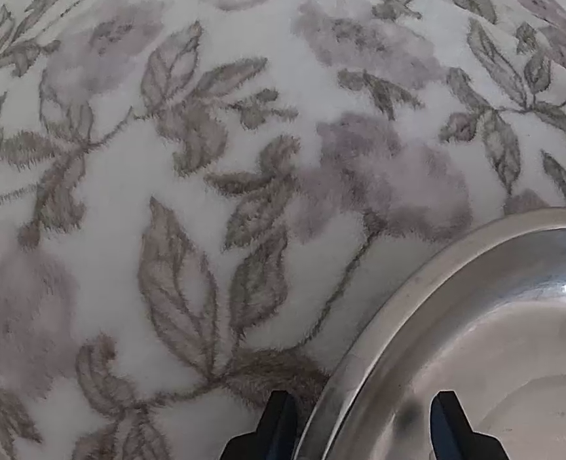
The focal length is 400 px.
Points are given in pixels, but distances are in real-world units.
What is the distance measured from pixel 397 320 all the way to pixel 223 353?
0.058 metres

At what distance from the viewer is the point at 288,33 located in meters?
0.179

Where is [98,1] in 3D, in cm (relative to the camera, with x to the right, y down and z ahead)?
(-11.0, -13.3, 18.7)

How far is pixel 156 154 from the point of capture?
150mm

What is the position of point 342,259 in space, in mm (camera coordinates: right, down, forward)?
(21, 10, 139)

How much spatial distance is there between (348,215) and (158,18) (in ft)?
0.469

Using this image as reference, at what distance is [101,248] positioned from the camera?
0.441 ft

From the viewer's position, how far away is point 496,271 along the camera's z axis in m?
0.120

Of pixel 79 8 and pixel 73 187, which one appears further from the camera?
pixel 79 8

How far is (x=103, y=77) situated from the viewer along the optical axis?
0.537 ft

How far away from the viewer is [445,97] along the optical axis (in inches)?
6.80

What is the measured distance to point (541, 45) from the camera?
0.202 meters

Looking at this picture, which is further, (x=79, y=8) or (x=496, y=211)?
(x=79, y=8)

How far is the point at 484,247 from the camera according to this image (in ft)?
0.357

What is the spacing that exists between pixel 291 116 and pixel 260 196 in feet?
0.127

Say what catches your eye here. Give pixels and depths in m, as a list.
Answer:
- round steel plate (545, 438): 0.117 m
